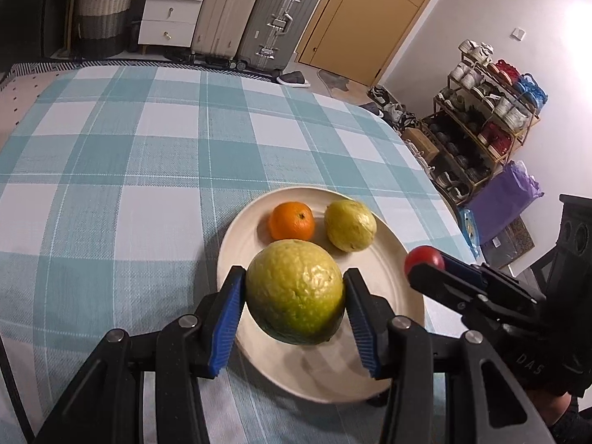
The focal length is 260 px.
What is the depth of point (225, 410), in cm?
12.3
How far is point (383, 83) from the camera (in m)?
2.30
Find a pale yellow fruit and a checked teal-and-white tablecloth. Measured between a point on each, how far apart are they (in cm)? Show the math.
Pale yellow fruit: pixel (351, 226), depth ≈ 21.3 cm
Checked teal-and-white tablecloth: pixel (116, 163), depth ≈ 20.2 cm
Offset across the image ≈ 23.2 cm
Depth offset = 21.3 − 20.2 = 1.1 cm
Total distance = √(offset across the image² + depth offset²) = √(23.2² + 1.1²) = 23.2 cm
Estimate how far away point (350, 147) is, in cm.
38.7
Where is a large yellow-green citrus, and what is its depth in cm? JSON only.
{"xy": [296, 292], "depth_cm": 9.5}
